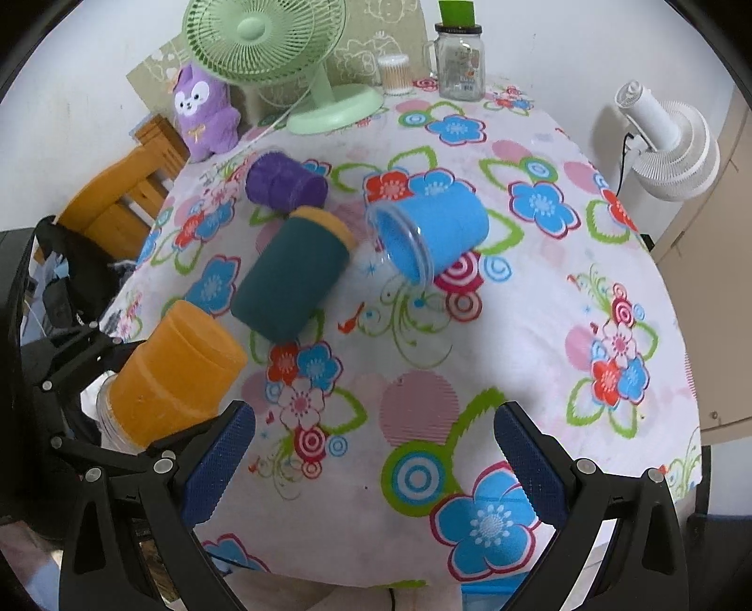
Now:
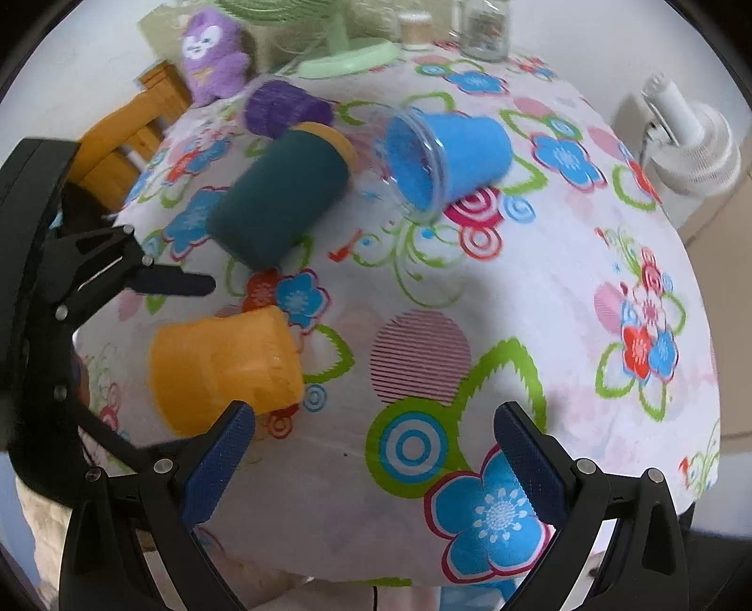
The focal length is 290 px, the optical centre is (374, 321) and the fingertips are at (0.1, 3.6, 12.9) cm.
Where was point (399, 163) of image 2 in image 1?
[389, 239]
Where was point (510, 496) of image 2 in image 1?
[497, 510]
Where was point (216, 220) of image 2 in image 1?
[240, 304]
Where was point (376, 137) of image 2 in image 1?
[367, 204]
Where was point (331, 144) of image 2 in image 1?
[330, 230]
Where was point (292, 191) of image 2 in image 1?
[303, 278]
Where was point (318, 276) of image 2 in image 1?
[331, 347]
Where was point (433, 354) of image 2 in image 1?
[429, 405]
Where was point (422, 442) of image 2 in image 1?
[425, 474]
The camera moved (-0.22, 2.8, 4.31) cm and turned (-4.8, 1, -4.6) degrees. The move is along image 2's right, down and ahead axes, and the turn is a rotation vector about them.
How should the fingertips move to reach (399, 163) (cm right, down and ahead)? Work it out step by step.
Match in image 1: (389, 239)
Lens distortion: too large to triangulate
Depth by eye ≈ 19.2 cm
Right of the camera ≈ 1.9 cm
Down from the camera ≈ -11.7 cm
Offset = (right, down, depth) - fingertips = (1.9, -11.7, 19.2) - (0.1, 3.6, 12.9) = (1.8, -15.3, 6.3) cm
Would the fingertips close on that exact spot? no
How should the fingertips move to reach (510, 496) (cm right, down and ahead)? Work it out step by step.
Match in image 1: (497, 510)
Lens distortion: large, but it mostly cancels out here
Corrected for the turn = (497, 510) rotated by (4.8, -1, 4.6) degrees = (471, 484)
Parallax in x = 471 - 510 = -39 px
Pixels from centre = 471 - 374 = 97 px
Depth = (focal length · move right - pixels from centre · move ahead) / parallax = (290 · (-0.22) - 97 · 4.31) / (-39) = (-63.8 - 418.07) / (-39) = -481.87 / (-39) = 12.4 cm
Right of the camera ≈ 7.4 cm
Down from the camera ≈ 9.5 cm
Offset = (right, down, depth) - fingertips = (7.4, 9.5, 12.4) - (0.1, 3.6, 12.9) = (7.3, 5.9, -0.5) cm
Would the fingertips close on that exact spot? no
